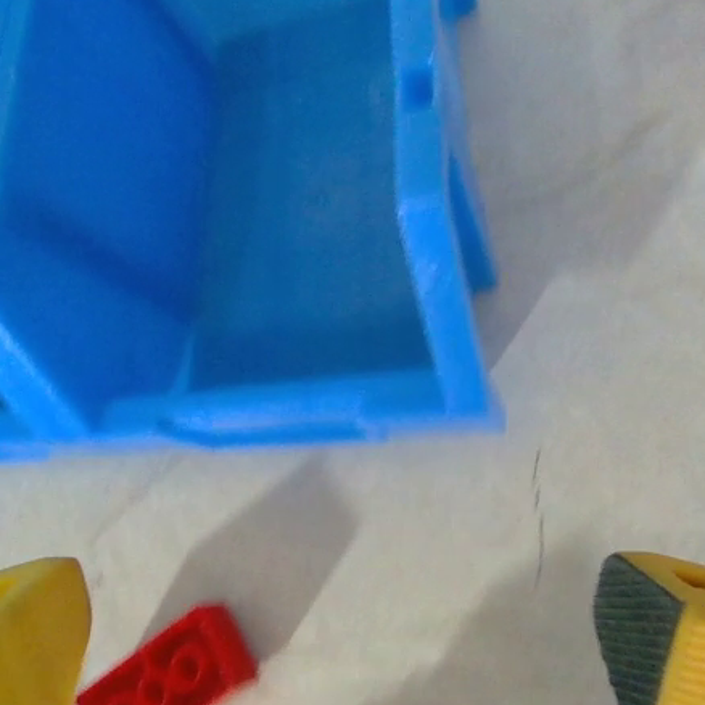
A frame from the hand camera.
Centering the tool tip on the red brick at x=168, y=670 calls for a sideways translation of 63mm left.
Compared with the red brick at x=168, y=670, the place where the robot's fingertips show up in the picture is higher.
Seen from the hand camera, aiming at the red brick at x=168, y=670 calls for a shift down.
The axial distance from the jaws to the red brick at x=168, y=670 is 87mm.
